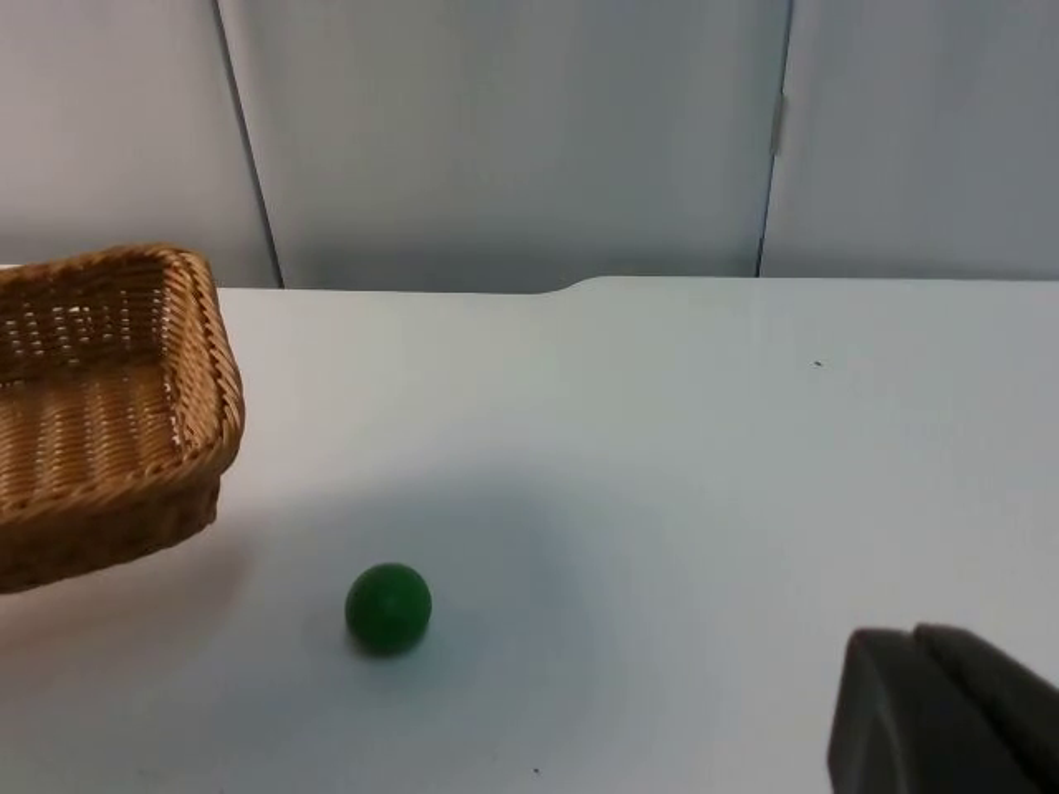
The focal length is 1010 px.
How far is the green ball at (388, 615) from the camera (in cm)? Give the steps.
True size ≈ 4.4 cm
Endpoints: (388, 564), (388, 654)
Size in the image = 654 - 564 = 90 px
Depth = focal length * true size / size in the image = 1010 * 4.4 / 90 = 49.4 cm
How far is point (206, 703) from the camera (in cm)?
49.6
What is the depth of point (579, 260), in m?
0.840
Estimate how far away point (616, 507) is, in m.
0.594
